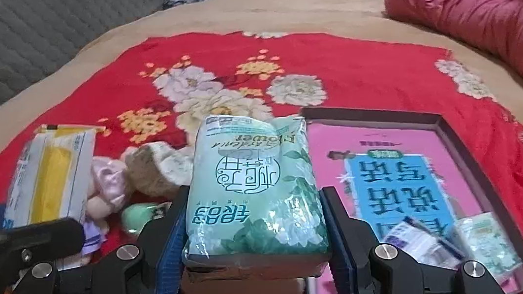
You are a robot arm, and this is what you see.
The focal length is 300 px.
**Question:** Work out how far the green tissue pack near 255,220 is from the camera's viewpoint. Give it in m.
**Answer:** approximately 0.096 meters

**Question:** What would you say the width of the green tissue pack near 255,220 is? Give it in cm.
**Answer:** approximately 4.7 centimeters

